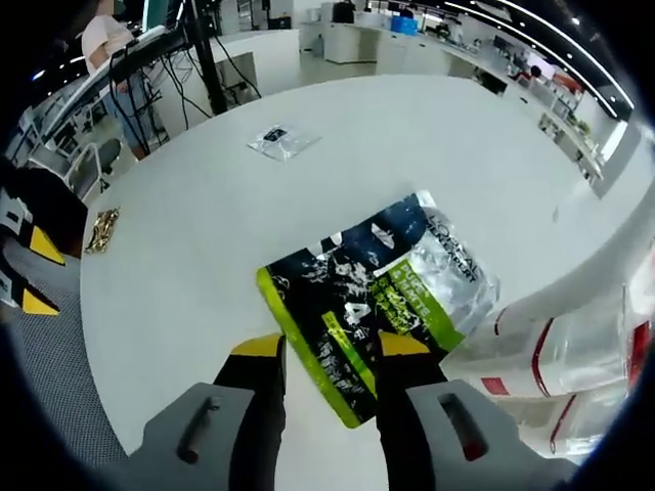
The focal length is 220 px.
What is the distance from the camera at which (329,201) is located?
0.175 metres

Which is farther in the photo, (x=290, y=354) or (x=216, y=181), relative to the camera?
(x=216, y=181)

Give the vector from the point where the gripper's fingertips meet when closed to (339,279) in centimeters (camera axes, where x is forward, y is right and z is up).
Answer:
(1.2, -0.5, 3.0)

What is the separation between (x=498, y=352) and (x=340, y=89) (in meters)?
0.392

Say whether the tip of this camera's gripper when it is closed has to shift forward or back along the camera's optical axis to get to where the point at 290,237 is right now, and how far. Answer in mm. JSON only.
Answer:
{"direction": "forward", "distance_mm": 30}

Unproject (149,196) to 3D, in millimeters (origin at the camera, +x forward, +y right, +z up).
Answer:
(180, -204, 50)

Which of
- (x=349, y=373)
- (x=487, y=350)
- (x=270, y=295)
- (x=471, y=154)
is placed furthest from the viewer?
(x=471, y=154)

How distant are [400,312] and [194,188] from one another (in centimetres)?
21.2

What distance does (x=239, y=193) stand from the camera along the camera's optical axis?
17.8cm

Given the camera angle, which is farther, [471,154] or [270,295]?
[471,154]

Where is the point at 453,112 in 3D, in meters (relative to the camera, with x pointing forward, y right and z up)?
(0.296, 0.228, 0.236)

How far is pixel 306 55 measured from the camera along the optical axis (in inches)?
110.80

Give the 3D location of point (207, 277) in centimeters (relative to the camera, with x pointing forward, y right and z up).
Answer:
(13.9, -8.9, -2.7)

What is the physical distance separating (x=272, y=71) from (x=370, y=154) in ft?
5.651

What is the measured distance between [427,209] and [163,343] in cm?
24.0

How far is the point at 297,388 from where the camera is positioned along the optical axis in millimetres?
107

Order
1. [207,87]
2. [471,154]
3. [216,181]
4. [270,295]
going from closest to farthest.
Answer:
[270,295]
[216,181]
[471,154]
[207,87]

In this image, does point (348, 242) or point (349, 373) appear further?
point (348, 242)

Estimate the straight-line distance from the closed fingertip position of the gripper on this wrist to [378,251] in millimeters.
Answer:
58

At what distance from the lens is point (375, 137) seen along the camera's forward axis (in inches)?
8.86

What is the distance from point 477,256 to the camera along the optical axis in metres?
0.152

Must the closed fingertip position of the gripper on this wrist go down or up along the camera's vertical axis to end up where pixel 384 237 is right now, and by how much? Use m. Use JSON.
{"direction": "up", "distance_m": 0.057}

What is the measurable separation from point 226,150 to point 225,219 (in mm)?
101

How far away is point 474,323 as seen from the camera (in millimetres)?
124

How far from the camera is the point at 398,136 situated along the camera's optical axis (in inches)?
9.06

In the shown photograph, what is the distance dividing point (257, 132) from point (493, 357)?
0.294 metres

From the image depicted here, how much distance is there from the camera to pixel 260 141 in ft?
0.713
